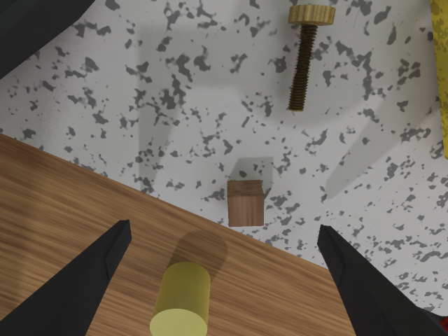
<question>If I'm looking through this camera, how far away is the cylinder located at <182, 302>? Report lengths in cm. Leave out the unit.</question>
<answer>15.6</answer>
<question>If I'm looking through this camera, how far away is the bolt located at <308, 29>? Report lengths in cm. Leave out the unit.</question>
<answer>11.5</answer>
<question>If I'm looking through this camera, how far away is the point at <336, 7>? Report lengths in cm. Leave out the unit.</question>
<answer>12.3</answer>
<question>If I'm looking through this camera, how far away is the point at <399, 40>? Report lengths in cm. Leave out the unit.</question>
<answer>12.8</answer>
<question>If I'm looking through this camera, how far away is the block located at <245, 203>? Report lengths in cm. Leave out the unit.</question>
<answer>14.2</answer>
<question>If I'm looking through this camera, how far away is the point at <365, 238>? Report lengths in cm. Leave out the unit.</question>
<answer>17.5</answer>
